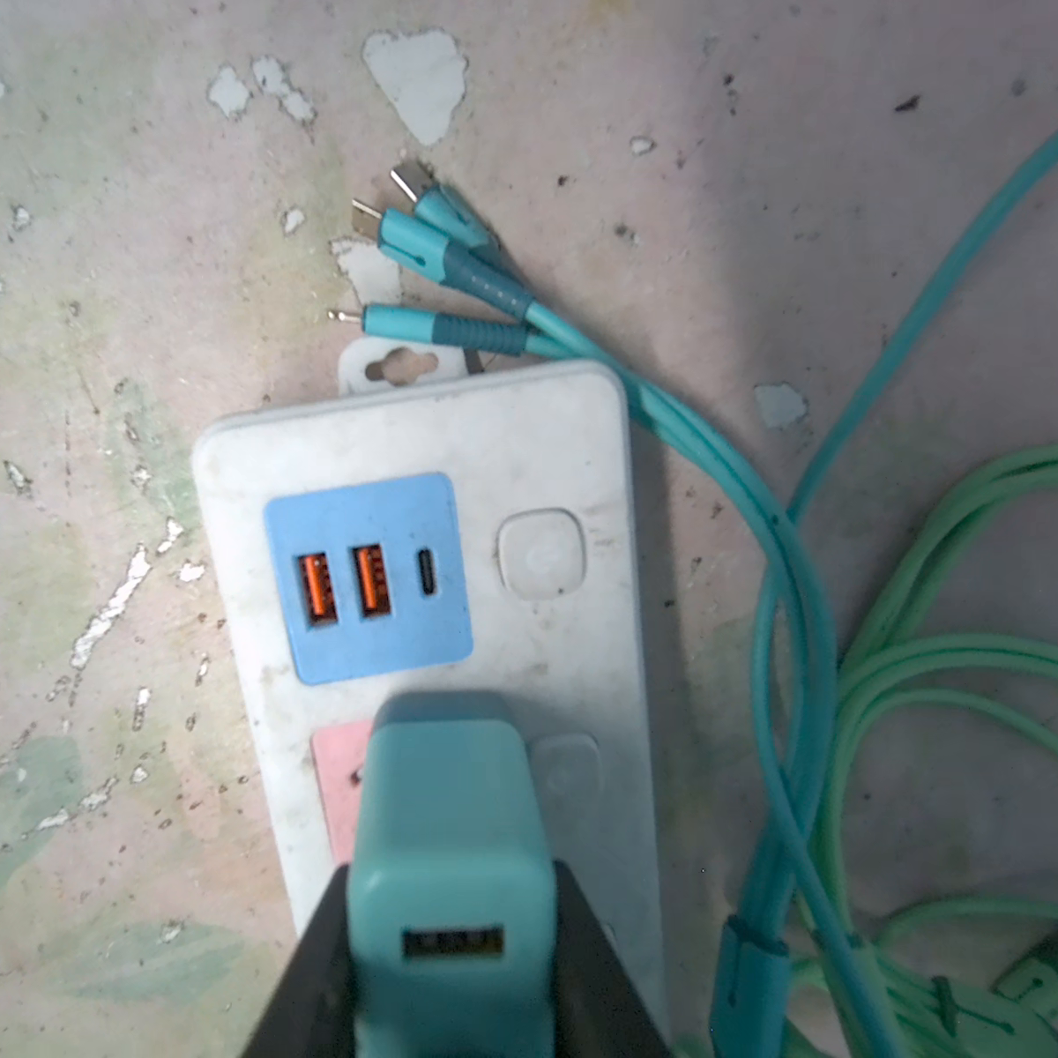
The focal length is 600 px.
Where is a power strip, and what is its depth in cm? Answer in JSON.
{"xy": [420, 519], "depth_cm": 10.6}
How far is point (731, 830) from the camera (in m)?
0.158
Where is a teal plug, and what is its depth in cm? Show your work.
Pixel: (450, 883)
Endpoints: (349, 875), (555, 875)
Size in the image = 555 - 349 = 206 px
Actual size ≈ 2.6 cm
Distance from the camera = focal length * actual size / size in the image = 600 * 2.6 / 206 = 7.6 cm
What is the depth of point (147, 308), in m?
0.126
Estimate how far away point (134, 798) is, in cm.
15.0
